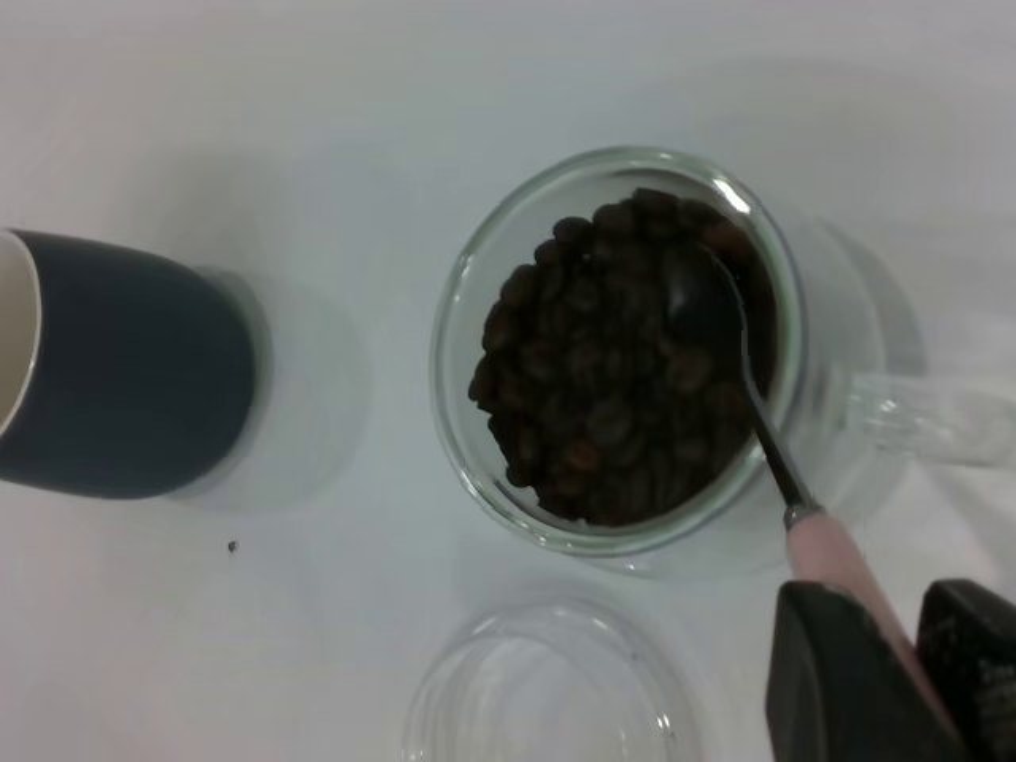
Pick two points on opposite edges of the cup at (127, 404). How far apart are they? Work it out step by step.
Actual size: about 9.1 cm
Edges: (127, 250), (127, 497)
Size in the image = 497 - 250 = 247 px
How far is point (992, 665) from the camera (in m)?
0.109
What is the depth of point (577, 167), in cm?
21.8
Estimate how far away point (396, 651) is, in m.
0.320
